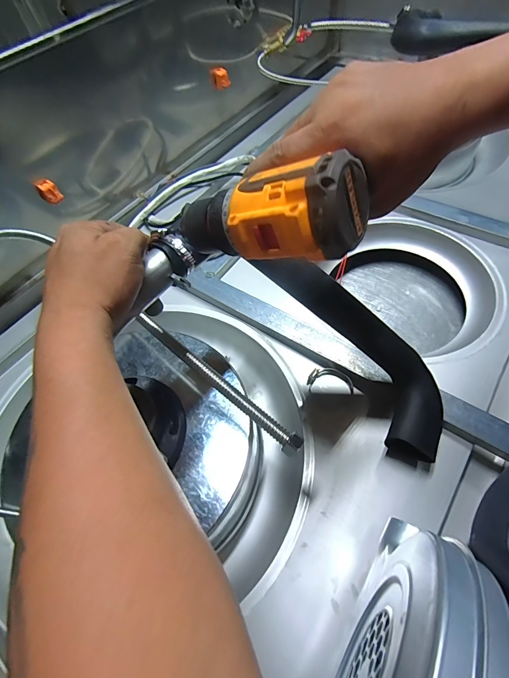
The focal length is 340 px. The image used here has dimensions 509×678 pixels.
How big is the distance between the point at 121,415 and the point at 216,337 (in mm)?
382

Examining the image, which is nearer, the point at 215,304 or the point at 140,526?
the point at 140,526

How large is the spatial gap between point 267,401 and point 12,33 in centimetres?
175.2

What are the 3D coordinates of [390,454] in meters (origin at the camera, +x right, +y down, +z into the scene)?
(0.171, 0.146, 0.424)

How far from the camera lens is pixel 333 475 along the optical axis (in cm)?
41.9

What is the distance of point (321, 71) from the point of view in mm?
1014

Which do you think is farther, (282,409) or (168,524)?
(282,409)

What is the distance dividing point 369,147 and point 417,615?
0.871 ft

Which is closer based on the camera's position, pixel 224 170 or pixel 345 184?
pixel 345 184

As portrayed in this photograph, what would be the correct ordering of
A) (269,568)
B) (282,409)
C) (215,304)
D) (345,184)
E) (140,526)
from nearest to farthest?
(140,526) → (345,184) → (269,568) → (282,409) → (215,304)

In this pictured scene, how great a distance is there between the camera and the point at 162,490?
0.169 m

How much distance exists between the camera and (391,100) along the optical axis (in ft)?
0.648

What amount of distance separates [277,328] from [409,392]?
208 mm

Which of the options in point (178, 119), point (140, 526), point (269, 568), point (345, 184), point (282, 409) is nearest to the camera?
point (140, 526)

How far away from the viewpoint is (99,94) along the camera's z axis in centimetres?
99.9

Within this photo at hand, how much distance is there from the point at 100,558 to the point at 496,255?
2.345 feet

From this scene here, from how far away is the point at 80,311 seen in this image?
0.219 meters

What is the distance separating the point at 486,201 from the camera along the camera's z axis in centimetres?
65.8

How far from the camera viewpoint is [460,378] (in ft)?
1.555

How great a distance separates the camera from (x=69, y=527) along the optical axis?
142mm

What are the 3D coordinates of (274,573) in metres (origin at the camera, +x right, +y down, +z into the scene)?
(0.023, 0.259, 0.371)

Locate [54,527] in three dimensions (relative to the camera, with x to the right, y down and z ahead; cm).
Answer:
(-8.5, 8.1, 14.4)

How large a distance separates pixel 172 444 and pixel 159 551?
27.4 centimetres
